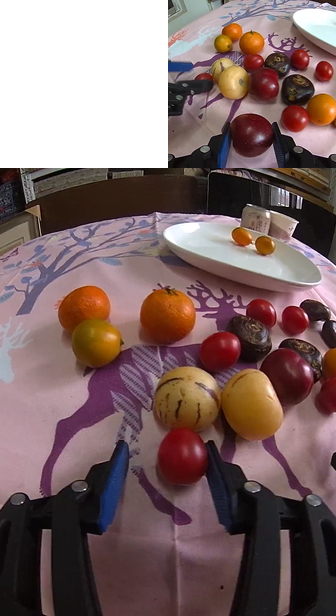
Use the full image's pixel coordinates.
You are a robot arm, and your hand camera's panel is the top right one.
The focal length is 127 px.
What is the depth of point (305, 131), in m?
0.129
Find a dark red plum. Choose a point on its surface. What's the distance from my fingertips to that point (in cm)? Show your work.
Where the fingertips would meet: at (253, 128), depth ≈ 12.9 cm
Dark red plum: at (252, 135), depth ≈ 9.7 cm
Forward = object depth − fingertip depth = 9.7 − 12.9 = -3.2 cm
Right of the fingertips ≈ -0.1 cm
Down from the fingertips ≈ -0.4 cm
Distance = √(forward² + right² + down²) = √((-3.2)² + (-0.1)² + (-0.4)²) = 3.2 cm
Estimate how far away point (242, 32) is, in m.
0.282
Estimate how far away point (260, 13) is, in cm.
35.5
